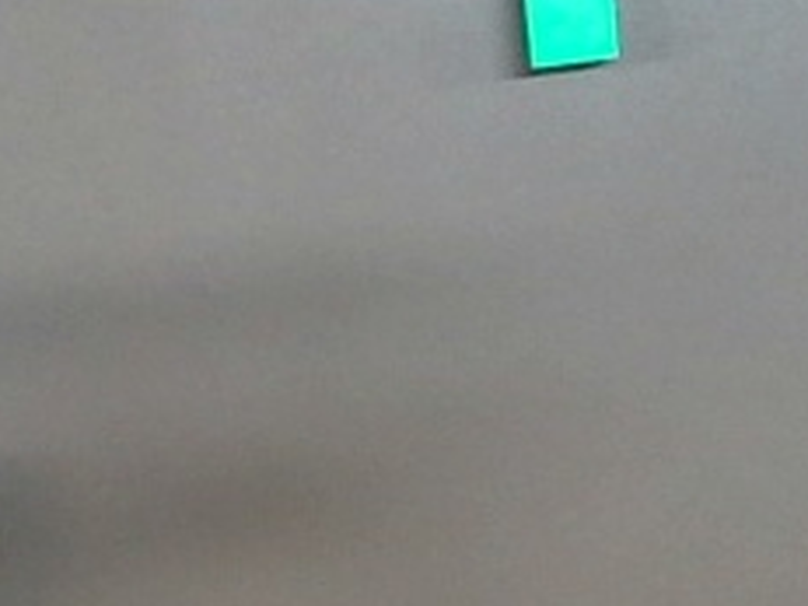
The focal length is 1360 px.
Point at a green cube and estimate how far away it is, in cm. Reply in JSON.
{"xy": [564, 8], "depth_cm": 56.0}
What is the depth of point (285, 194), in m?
0.611
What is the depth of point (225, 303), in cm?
62.5
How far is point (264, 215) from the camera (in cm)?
61.4
